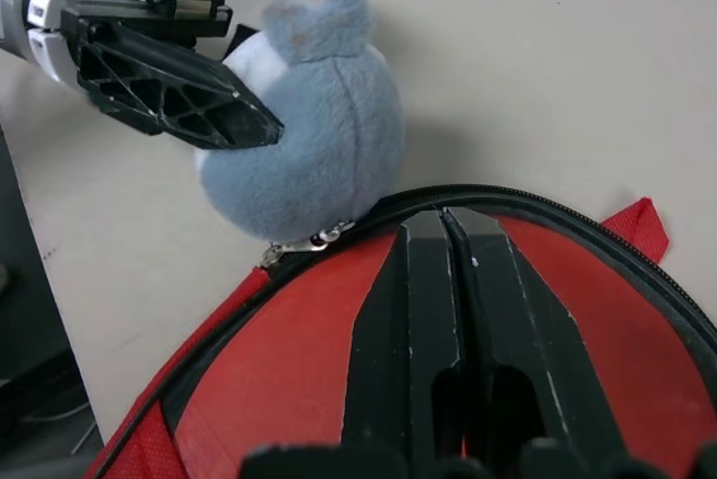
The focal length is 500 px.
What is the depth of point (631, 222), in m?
0.19
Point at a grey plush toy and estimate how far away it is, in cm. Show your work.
Position in the image: (307, 131)
Edge pixels: (262, 29), (331, 227)
Size in the image = √((331 - 262)² + (227 - 29)²) = 210 px
Real size ≈ 7.0 cm
Distance = focal length · real size / size in the image = 500 · 7.0 / 210 = 16.7 cm
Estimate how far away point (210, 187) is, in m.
0.17
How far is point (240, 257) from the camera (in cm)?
20.8
